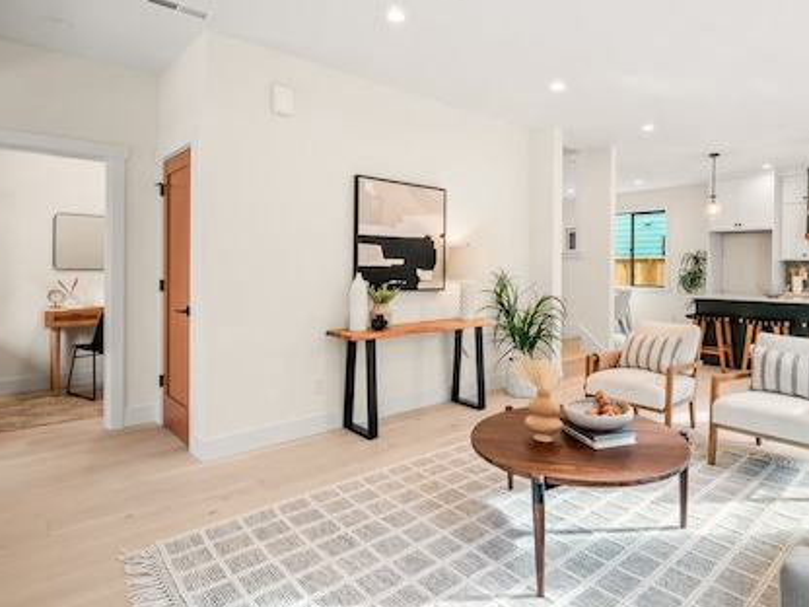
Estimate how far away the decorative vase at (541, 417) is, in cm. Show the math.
Edge pixels: (544, 391), (544, 443)
Actual size ≈ 23.6 cm
Size in pixels = 443 - 391 = 52 px
Focal length ≈ 520 px
Distance = focal length × actual size / size in pixels = 520 × 23.6 / 52 = 236.0 cm
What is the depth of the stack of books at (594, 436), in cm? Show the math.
Edge pixels: (562, 429), (636, 436)
Actual size ≈ 33.6 cm
Size in pixels = √((636 - 562)² + (436 - 429)²) = 74 px
Distance = focal length × actual size / size in pixels = 520 × 33.6 / 74 = 236.1 cm
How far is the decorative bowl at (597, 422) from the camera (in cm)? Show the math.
Edge pixels: (562, 407), (633, 420)
Actual size ≈ 32.3 cm
Size in pixels = √((633 - 562)² + (420 - 407)²) = 72 px
Distance = focal length × actual size / size in pixels = 520 × 32.3 / 72 = 233.3 cm
